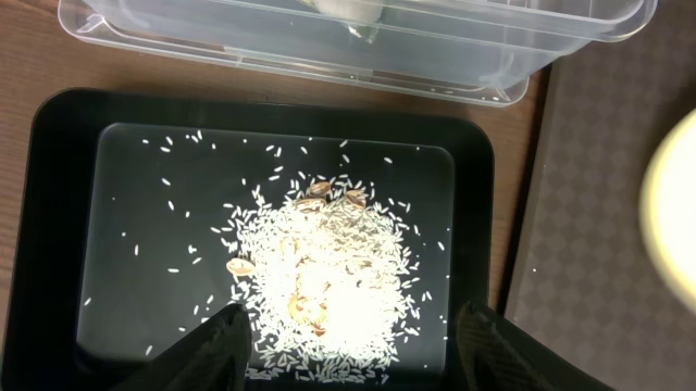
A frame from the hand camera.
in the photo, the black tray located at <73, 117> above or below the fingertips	above
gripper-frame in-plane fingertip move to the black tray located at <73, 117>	0.170 m left, 0.021 m up
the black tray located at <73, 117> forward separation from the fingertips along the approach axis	0.143 m
